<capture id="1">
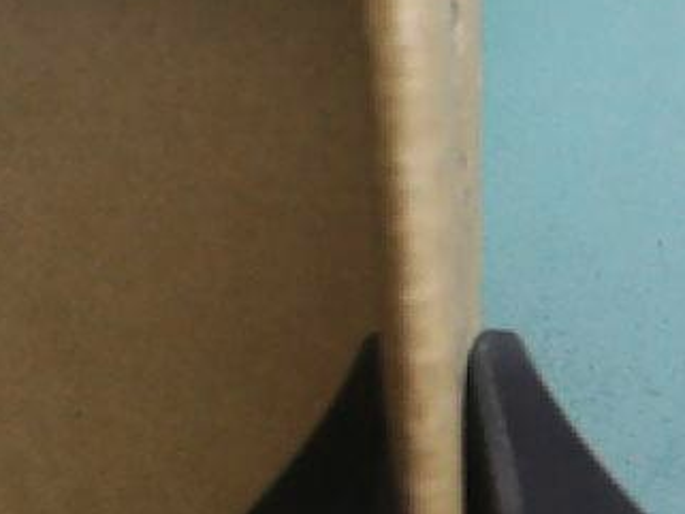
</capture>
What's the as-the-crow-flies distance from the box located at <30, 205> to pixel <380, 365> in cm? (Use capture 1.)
~9.7 cm
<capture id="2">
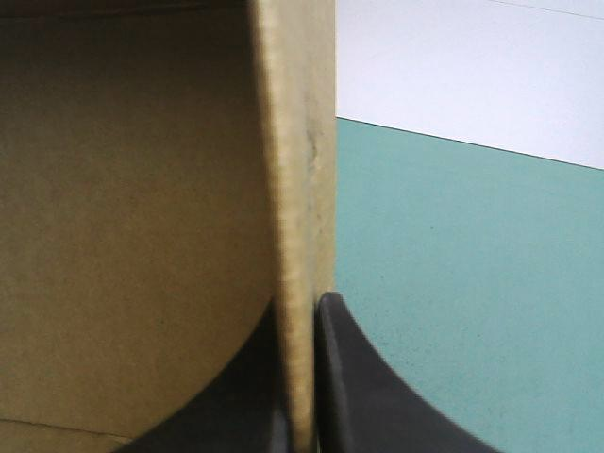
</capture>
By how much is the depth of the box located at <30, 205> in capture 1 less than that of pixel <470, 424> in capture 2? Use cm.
23.3 cm
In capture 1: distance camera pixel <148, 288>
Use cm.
~18.5 cm
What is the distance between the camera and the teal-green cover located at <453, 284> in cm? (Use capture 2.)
~49.1 cm
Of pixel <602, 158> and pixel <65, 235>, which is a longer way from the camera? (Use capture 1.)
pixel <602, 158>
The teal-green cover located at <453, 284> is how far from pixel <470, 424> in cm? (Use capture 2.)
~13.3 cm
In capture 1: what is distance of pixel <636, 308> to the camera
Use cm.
~46.9 cm
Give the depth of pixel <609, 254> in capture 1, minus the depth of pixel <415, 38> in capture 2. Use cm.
-16.0 cm
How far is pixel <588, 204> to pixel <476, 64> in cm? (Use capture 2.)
~22.6 cm
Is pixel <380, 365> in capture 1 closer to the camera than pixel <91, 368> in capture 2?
yes
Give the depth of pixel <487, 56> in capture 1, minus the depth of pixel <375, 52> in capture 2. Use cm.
-12.0 cm
